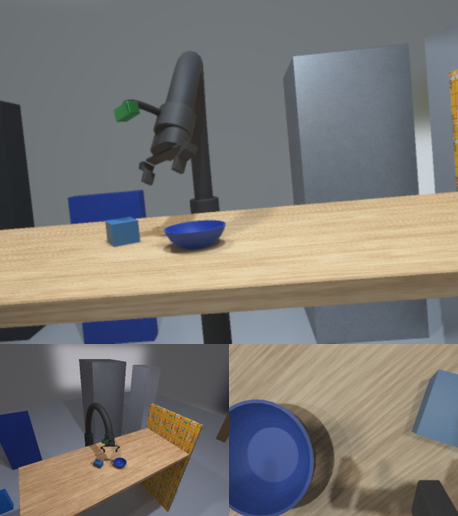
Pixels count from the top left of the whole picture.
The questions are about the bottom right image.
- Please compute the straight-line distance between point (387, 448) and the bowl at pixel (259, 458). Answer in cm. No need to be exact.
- 12 cm
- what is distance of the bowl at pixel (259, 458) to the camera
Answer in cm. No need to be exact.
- 24 cm
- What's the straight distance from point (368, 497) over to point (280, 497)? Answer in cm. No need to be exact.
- 8 cm
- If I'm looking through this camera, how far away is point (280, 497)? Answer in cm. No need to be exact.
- 23 cm
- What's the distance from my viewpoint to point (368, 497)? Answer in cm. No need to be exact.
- 23 cm
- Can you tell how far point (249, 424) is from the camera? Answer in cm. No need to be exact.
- 23 cm
